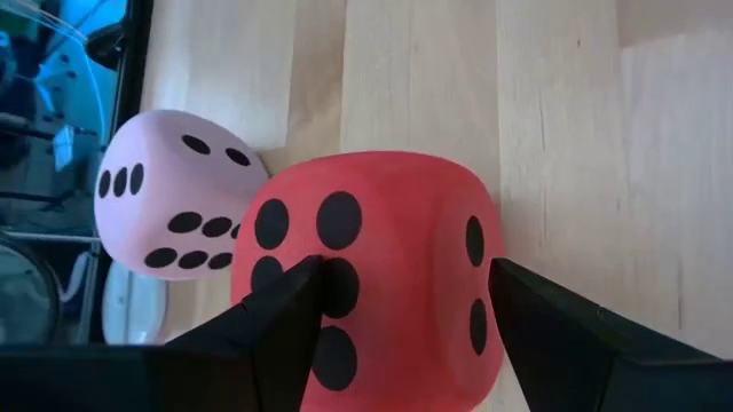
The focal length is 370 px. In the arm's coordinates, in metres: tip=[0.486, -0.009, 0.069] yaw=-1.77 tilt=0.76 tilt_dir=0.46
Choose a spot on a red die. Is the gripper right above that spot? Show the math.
Red die: pixel (378, 229)
Spot straight below the gripper: (404, 274)
Offset right in the image: about 0.002 m
Offset up in the image: about 0.011 m
Image right, in the arm's axes = (cos(yaw), sin(yaw)) = (cos(-1.77), sin(-1.77)) = (-0.198, -0.980)
Image up, in the arm's axes = (-sin(yaw), cos(yaw)) = (0.980, -0.198)
Move = offset right * image right + offset up * image up = 0.002 * (-0.198, -0.980) + 0.011 * (0.980, -0.198) = (0.010, -0.004) m
Goal = tip + move = (0.486, -0.009) + (0.010, -0.004) = (0.496, -0.013) m
Length of the move = sqrt(0.010^2 + (-0.004)^2) = 0.011 m
Lined up (within 0.02 m)? 0.011 < 0.02, so yes
